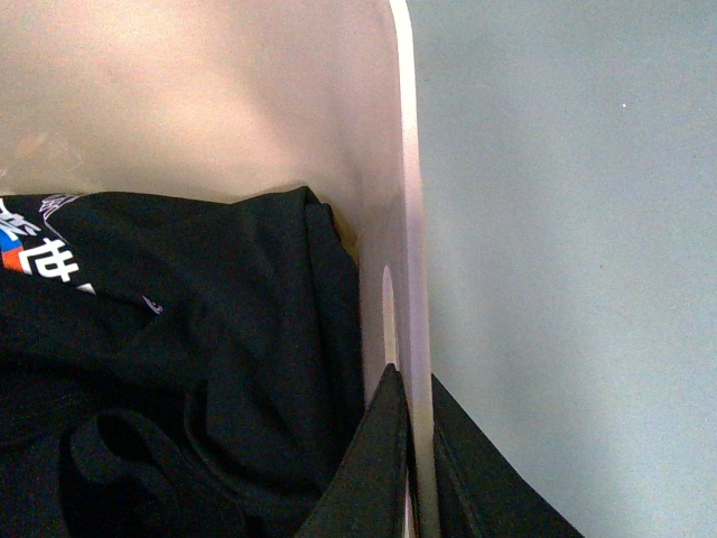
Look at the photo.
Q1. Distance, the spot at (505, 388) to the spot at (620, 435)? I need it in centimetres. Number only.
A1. 9.4

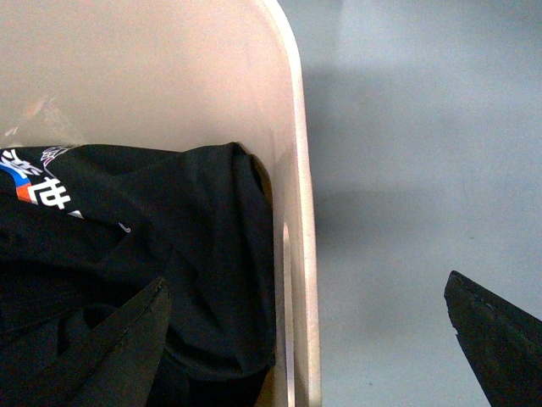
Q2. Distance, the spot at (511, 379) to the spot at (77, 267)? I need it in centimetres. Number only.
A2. 27.6

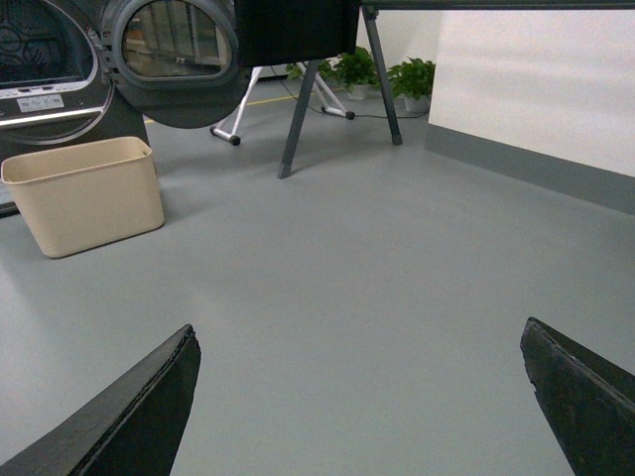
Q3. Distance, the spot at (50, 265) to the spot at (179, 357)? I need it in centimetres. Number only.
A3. 118.5

